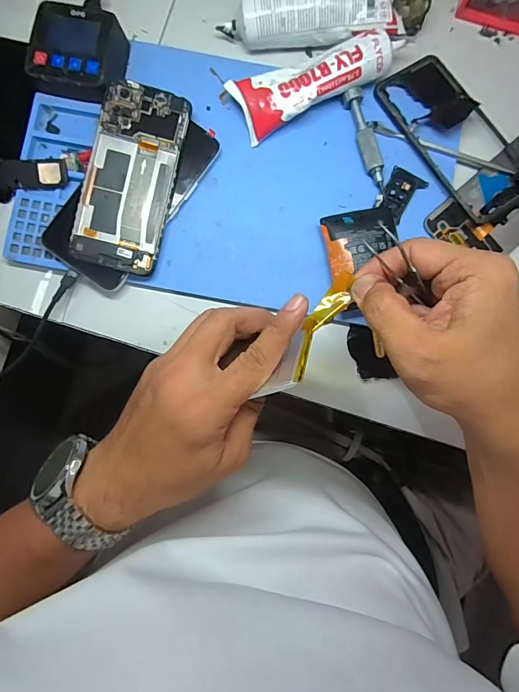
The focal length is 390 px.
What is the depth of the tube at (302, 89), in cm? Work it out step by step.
Opposite edges: (245, 120), (404, 41)
Physical size across the line of sight ≈ 15.6 cm
Size in pixels = √((404 − 245)² + (120 − 41)²) = 178 px
Distance from the camera = focal length × physical size / size in pixels = 390 × 15.6 / 178 = 34.2 cm
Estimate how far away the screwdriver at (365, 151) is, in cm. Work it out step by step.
Opposite edges: (348, 89), (382, 199)
Physical size across the line of sight ≈ 10.3 cm
Size in pixels = √((382 − 348)² + (199 − 89)²) = 115 px
Distance from the camera = focal length × physical size / size in pixels = 390 × 10.3 / 115 = 34.9 cm
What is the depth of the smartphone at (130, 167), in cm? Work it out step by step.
Opposite edges: (153, 87), (108, 268)
Physical size across the line of sight ≈ 15.9 cm
Size in pixels = √((153 − 108)² + (268 − 87)²) = 187 px
Distance from the camera = focal length × physical size / size in pixels = 390 × 15.9 / 187 = 33.2 cm
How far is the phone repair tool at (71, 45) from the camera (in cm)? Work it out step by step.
Opposite edges: (28, 42), (128, 61)
Physical size across the line of sight ≈ 9.0 cm
Size in pixels = √((128 − 28)² + (61 − 42)²) = 102 px
Distance from the camera = focal length × physical size / size in pixels = 390 × 9.0 / 102 = 34.4 cm
